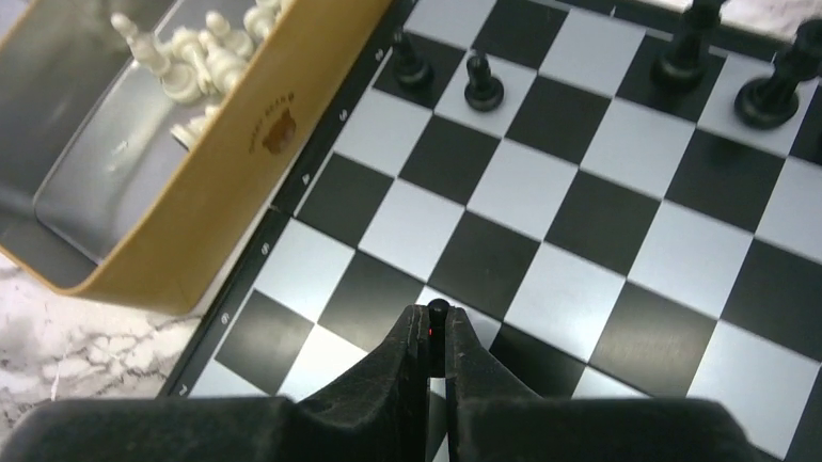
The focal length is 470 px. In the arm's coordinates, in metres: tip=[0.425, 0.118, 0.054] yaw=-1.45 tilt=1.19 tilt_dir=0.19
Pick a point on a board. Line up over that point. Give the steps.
Board: pixel (661, 253)
Going straight down, the gripper lands at: (450, 327)
Offset right in the picture ≈ 0.074 m
Offset up in the picture ≈ 0.022 m
Picture right, in the arm's axes = (cos(yaw), sin(yaw)) = (cos(-1.45), sin(-1.45)) = (0.121, -0.993)
Picture up, in the arm's axes = (-sin(yaw), cos(yaw)) = (0.993, 0.121)
Move = offset right * picture right + offset up * picture up = 0.074 * (0.121, -0.993) + 0.022 * (0.993, 0.121) = (0.031, -0.071) m
Target = tip + move = (0.425, 0.118) + (0.031, -0.071) = (0.456, 0.047) m
Length of the move = sqrt(0.031^2 + (-0.071)^2) = 0.077 m
Lined up before the move (within 0.02 m)? 0.077 >= 0.02, so no
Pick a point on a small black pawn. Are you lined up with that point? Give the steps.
Small black pawn: pixel (485, 85)
Going straight down, the gripper lands at: (450, 327)
Offset right in the picture ≈ 0.017 m
Offset up in the picture ≈ 0.088 m
Picture right, in the arm's axes = (cos(yaw), sin(yaw)) = (cos(-1.45), sin(-1.45)) = (0.121, -0.993)
Picture up, in the arm's axes = (-sin(yaw), cos(yaw)) = (0.993, 0.121)
Move = offset right * picture right + offset up * picture up = 0.017 * (0.121, -0.993) + 0.088 * (0.993, 0.121) = (0.089, -0.006) m
Target = tip + move = (0.425, 0.118) + (0.089, -0.006) = (0.514, 0.112) m
Length of the move = sqrt(0.089^2 + (-0.006)^2) = 0.089 m
Lined up (within 0.02 m)? 0.089 >= 0.02, so no
